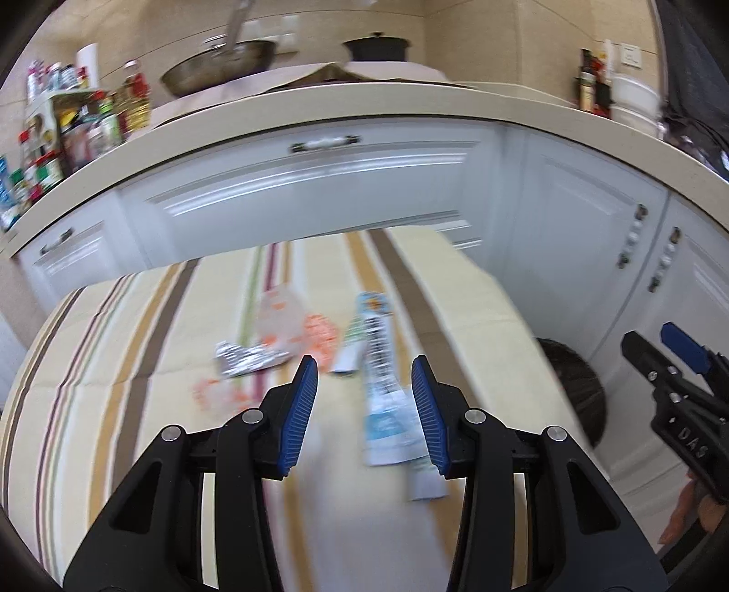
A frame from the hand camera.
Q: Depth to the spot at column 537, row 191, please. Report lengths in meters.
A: About 0.492 m.
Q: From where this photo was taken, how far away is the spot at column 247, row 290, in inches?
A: The camera is 12.0 in from the spot at column 247, row 290.
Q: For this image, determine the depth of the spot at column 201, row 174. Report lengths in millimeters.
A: Somewhere near 380 mm.
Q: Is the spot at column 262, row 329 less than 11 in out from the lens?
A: yes
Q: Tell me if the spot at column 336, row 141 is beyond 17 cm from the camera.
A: yes
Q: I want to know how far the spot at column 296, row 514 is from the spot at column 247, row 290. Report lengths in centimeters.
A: 24.4 cm
